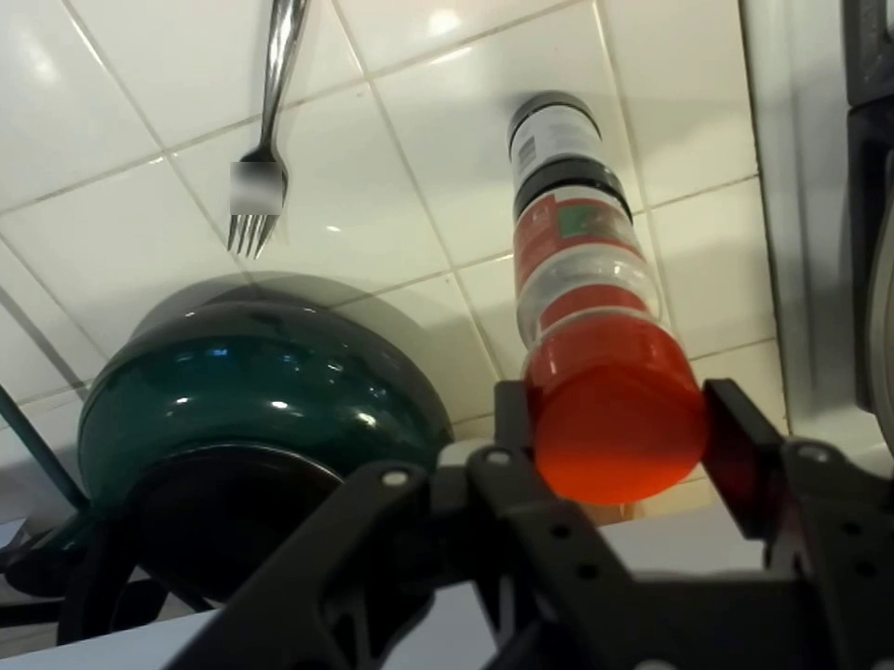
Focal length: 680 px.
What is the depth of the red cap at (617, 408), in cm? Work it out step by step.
Physical span ≈ 4.6 cm
Endpoints: (606, 312), (628, 502)
Span in pixels = sqrt((628 - 606)^2 + (502 - 312)^2) = 191 px
Distance = focal length * physical span / span in pixels = 680 * 4.6 / 191 = 16.4 cm
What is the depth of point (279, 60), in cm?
30.7
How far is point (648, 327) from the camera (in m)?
0.16
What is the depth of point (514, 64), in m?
0.32
